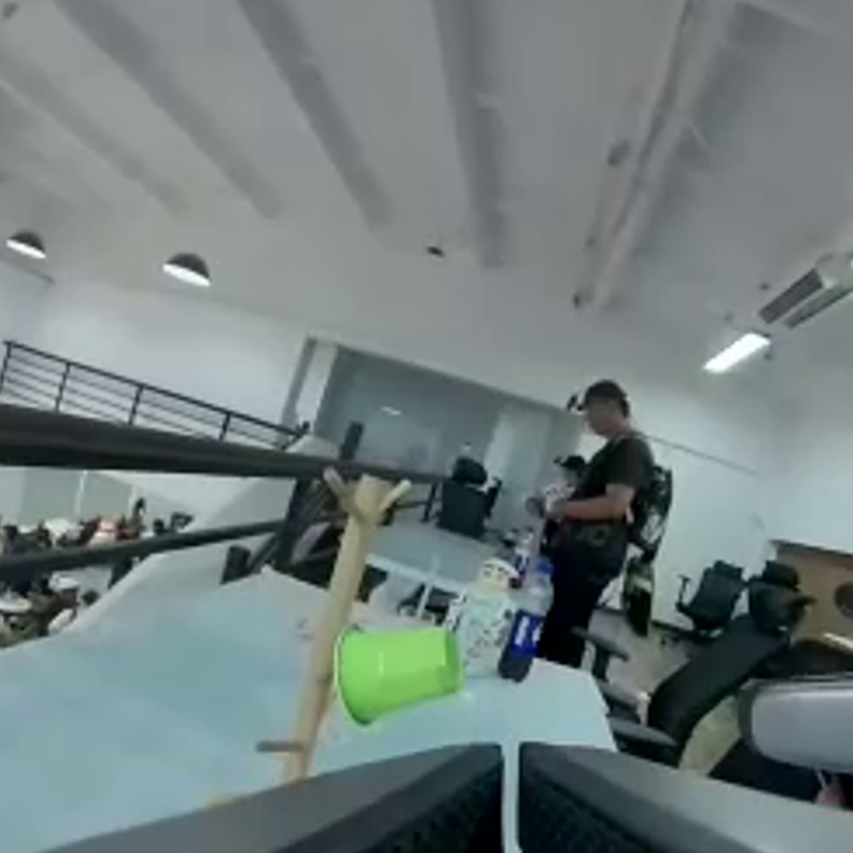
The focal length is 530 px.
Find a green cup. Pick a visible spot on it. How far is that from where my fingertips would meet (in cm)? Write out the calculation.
Where the fingertips would meet: pixel (541, 725), depth: about 11.0 cm
Green cup: pixel (391, 666), depth: about 35.6 cm
Forward = object depth - fingertip depth = 35.6 - 11.0 = 24.6 cm
Right of the fingertips: about -8.8 cm
Down from the fingertips: about 7.7 cm
Straight-line distance = sqrt(forward^2 + right^2 + down^2) = sqrt(24.6^2 + (-8.8)^2 + 7.7^2) = 27.2 cm
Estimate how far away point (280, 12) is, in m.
2.884
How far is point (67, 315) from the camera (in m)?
5.445
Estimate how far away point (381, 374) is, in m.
5.851
